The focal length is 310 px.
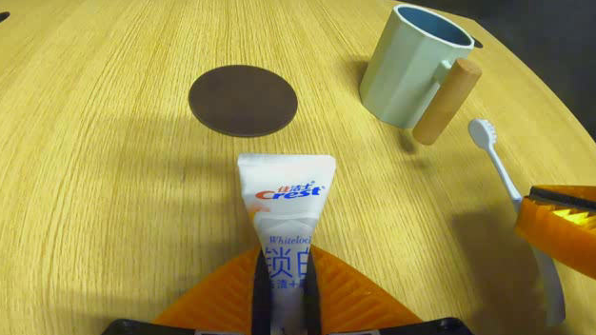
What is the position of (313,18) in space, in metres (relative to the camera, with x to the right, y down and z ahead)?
(0.025, -0.247, 0.398)

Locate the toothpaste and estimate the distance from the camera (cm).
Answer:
[285, 204], 12.8 cm

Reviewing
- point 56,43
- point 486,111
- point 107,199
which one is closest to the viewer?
point 107,199

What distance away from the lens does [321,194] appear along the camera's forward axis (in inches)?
5.10

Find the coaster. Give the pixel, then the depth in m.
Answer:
(243, 100), 0.261 m

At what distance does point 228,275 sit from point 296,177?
0.182ft

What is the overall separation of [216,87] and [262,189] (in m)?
0.172

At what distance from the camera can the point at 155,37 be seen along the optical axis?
293mm

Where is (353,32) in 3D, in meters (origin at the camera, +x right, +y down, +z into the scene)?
(0.083, -0.218, 0.395)

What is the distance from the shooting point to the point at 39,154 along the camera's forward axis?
17.9 cm

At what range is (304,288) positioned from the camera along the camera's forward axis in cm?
11.4

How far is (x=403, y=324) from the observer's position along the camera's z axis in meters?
0.083

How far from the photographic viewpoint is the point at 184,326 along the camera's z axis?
7.9 centimetres

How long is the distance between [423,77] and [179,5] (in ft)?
1.133

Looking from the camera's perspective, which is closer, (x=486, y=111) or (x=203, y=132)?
(x=203, y=132)

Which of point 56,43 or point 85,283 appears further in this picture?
point 56,43

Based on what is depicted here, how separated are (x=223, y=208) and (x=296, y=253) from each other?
9.3 cm

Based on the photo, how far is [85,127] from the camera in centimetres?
20.6

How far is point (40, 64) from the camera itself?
0.746 feet
